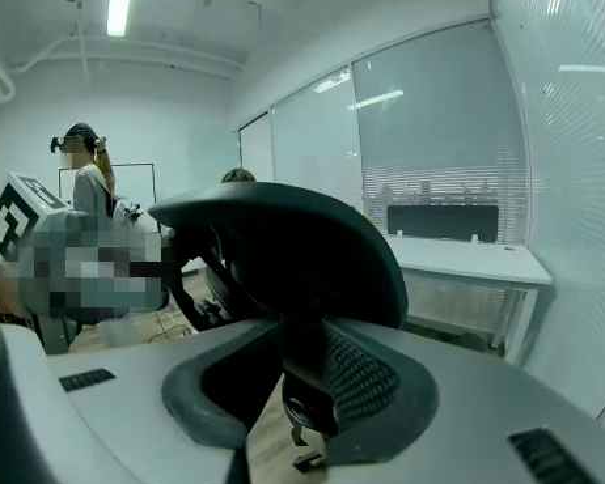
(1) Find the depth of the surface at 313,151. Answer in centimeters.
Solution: 193.1 centimeters
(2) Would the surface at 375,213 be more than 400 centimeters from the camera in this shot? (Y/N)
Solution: N
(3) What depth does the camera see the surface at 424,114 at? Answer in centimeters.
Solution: 113.0 centimeters
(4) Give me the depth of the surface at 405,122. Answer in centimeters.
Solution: 124.6 centimeters
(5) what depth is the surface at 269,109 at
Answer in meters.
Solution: 2.225 meters
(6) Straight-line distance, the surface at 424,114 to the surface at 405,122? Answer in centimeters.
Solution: 16.1 centimeters
